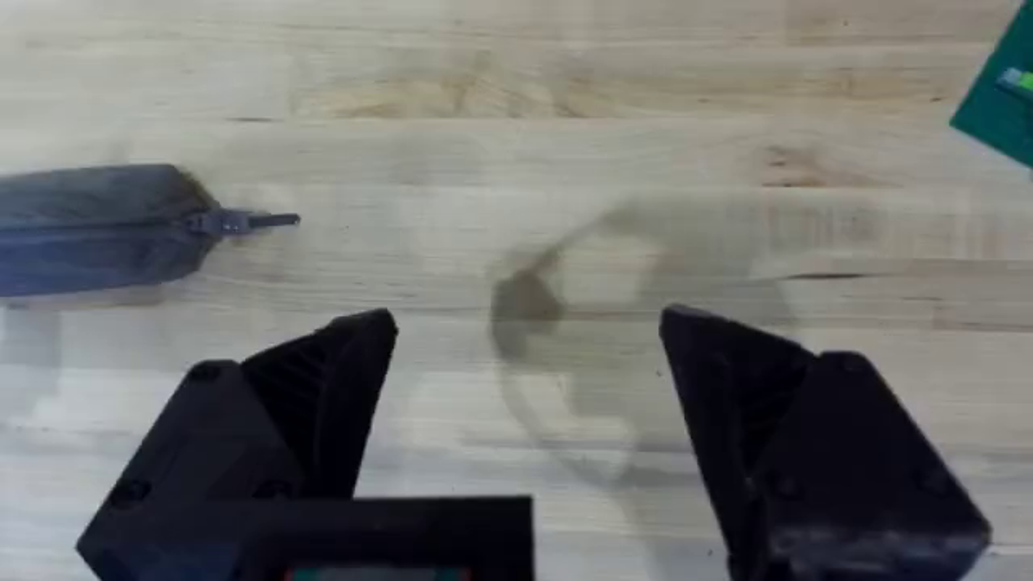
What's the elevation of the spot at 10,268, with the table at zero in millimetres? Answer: approximately 61 millimeters
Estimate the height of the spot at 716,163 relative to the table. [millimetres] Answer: approximately 0 millimeters
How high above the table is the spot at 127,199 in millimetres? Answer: approximately 56 millimeters
